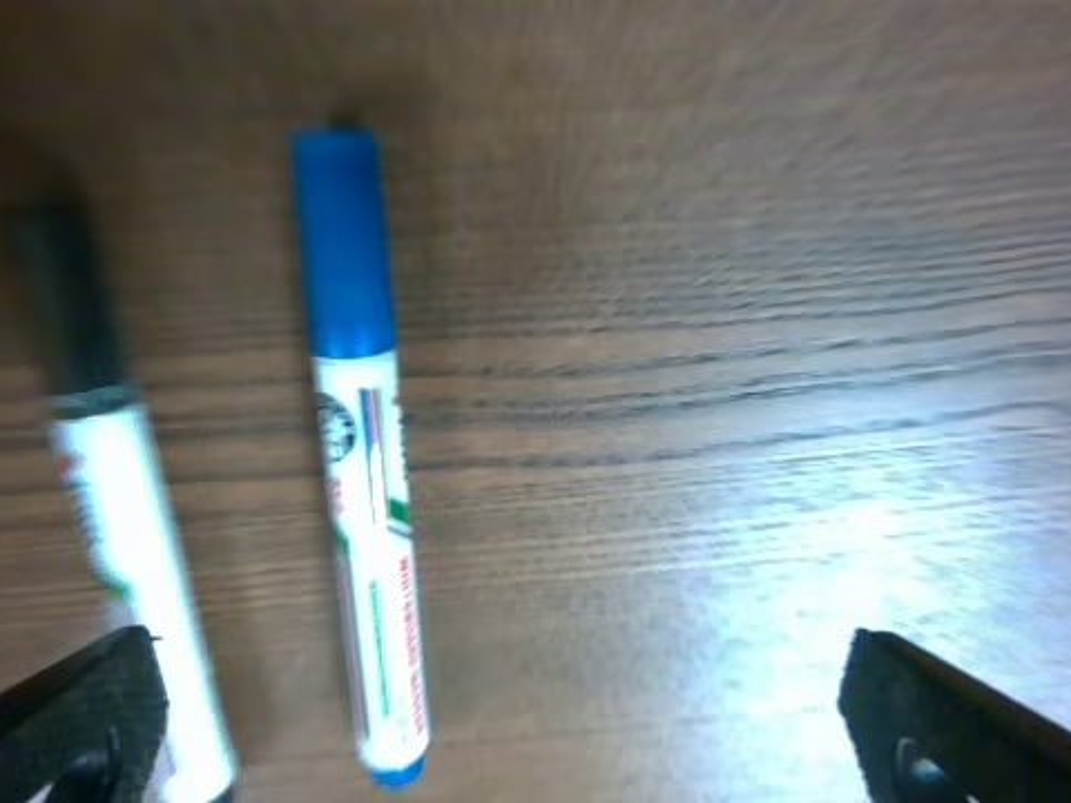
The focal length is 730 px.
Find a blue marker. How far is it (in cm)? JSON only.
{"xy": [333, 152], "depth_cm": 12.3}
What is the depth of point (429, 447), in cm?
15.3
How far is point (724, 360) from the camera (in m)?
0.15
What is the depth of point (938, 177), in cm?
13.9
